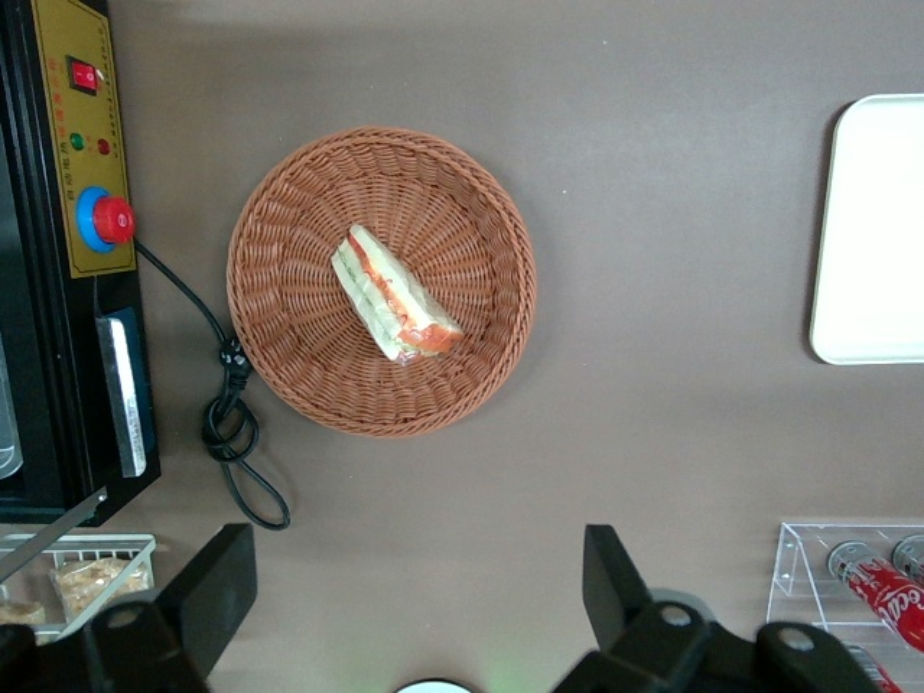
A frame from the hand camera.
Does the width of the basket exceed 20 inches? No.
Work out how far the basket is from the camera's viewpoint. 21.4 inches.
